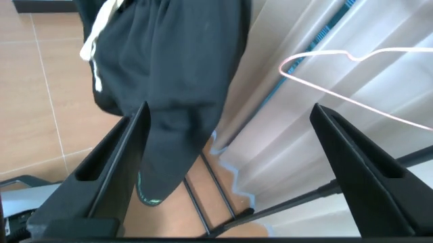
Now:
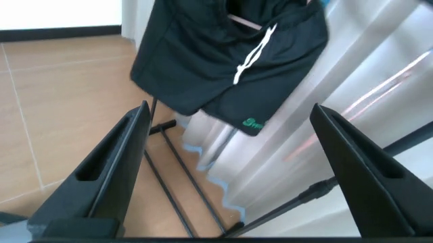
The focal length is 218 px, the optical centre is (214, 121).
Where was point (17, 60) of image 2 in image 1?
[44, 31]
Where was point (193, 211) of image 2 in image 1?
[204, 193]
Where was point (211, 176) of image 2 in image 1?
[223, 161]
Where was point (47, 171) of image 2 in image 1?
[68, 141]
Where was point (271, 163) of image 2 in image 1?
[289, 153]
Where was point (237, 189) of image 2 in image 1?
[248, 176]
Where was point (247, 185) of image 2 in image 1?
[261, 173]
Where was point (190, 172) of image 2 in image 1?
[204, 154]
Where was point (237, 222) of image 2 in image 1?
[246, 208]
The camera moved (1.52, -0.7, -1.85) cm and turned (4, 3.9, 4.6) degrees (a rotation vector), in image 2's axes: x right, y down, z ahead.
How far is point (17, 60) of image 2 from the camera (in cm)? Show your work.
In image 1: (44, 31)
Lens distortion: small
With the camera's turn undone = (44, 31) rotated by (-4, -3.9, -4.6) degrees = (17, 58)
Disparity in y = 58 - 60 = -2 px, too small to triangulate
Depth by eye ≈ 137.0 cm
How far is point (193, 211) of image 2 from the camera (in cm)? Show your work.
In image 1: (204, 193)
Lens distortion: small
With the camera's turn undone = (204, 193) rotated by (-4, -3.9, -4.6) degrees = (195, 212)
Disparity in x = 195 - 193 = 2 px, too small to triangulate
Depth by eye ≈ 119.4 cm
